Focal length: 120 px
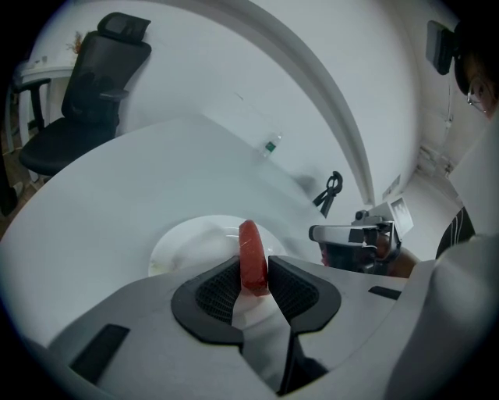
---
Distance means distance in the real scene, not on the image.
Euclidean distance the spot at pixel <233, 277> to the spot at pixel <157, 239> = 8 cm
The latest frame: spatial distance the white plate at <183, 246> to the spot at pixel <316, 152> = 116 cm
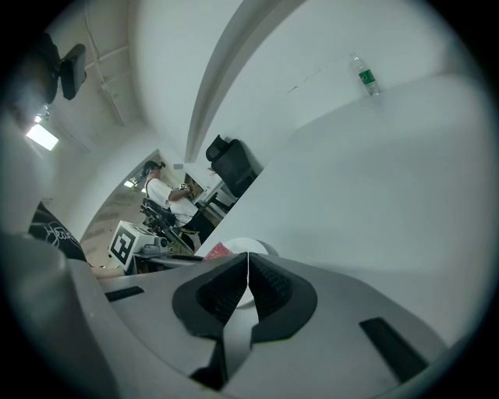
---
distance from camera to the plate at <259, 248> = 18 cm
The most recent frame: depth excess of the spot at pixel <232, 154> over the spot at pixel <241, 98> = 42 cm
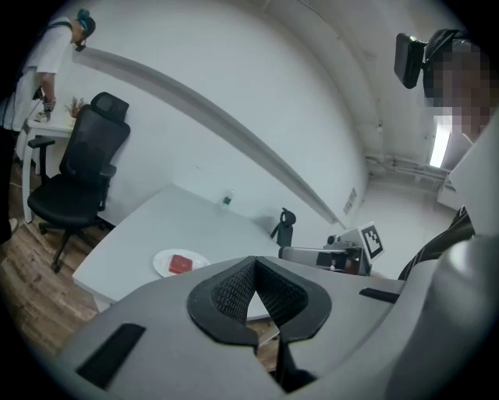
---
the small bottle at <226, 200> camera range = 110 cm
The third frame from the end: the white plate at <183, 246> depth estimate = 9 cm
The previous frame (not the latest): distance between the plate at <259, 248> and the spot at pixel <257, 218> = 10 cm
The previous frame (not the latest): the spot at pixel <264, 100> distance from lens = 67 cm
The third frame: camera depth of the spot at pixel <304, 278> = 7 cm
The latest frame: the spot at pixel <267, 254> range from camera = 69 cm
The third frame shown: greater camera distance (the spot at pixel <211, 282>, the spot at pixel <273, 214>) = The spot at pixel <273, 214>
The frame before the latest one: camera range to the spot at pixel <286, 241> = 16 cm
